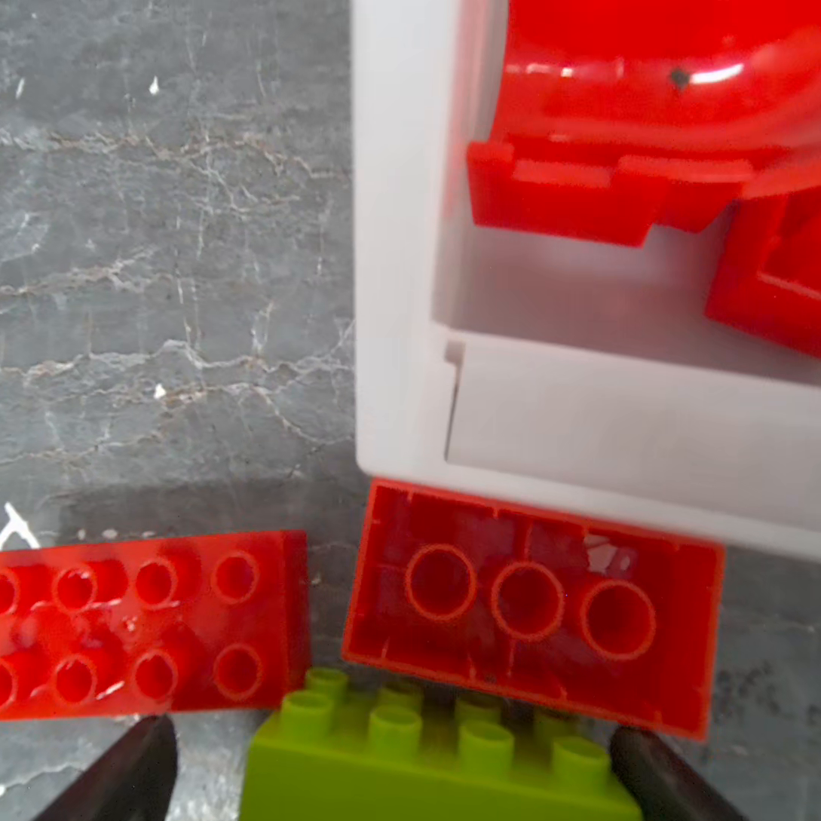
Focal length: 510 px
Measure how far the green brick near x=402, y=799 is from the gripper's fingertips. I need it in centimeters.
1.3

